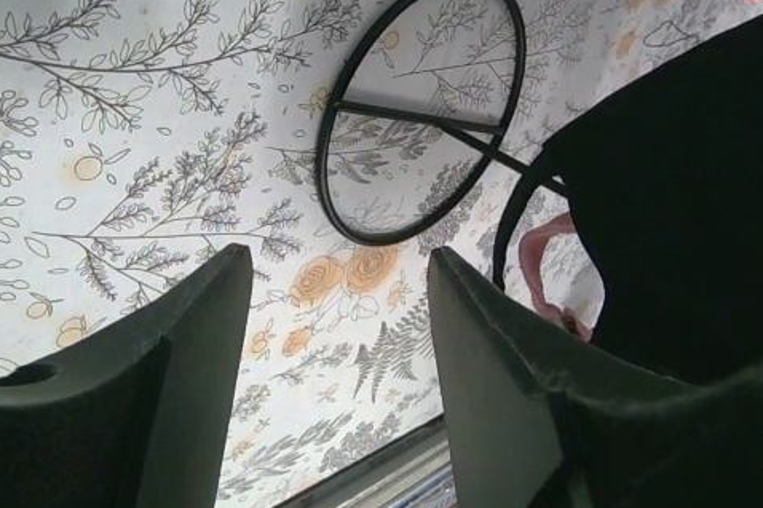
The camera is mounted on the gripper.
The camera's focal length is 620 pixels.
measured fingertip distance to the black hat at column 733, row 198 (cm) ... 14.1
